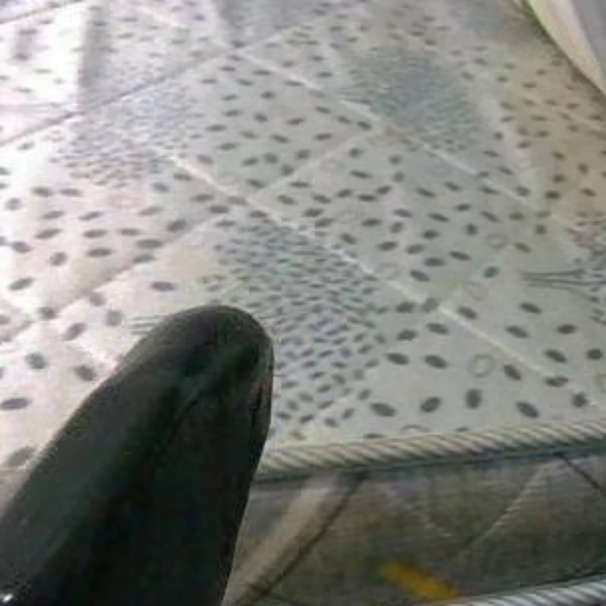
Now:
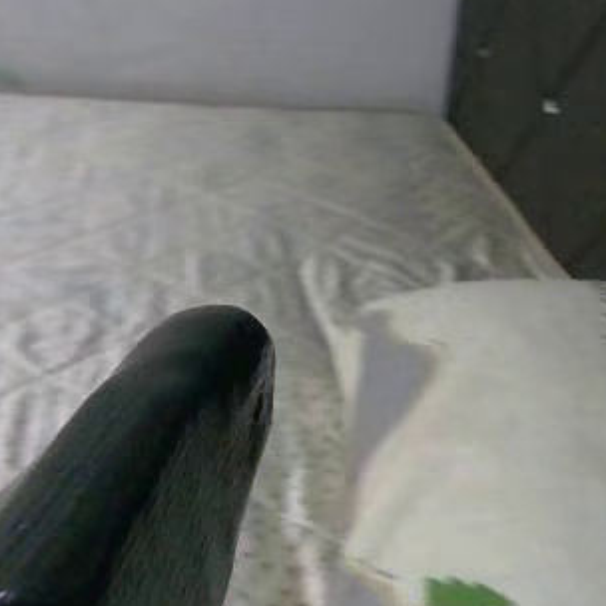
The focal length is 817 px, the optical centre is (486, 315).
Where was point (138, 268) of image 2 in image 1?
out of view
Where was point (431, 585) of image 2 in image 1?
out of view
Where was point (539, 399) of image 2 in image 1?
out of view
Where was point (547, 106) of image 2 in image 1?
out of view
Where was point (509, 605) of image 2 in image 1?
out of view
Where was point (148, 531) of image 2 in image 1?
on the gripper
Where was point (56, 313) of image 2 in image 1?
out of view
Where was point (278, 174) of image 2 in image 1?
out of view
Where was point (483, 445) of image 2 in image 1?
out of view
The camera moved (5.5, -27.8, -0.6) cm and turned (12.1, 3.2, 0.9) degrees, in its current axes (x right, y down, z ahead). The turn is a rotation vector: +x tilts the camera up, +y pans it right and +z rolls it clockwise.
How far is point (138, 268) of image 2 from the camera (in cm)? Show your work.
Same point in image 1: out of view, so can't triangulate
Depth: about 86.7 cm
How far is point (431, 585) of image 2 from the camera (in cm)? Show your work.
Same point in image 1: out of view, so can't triangulate
Depth: about 41.3 cm
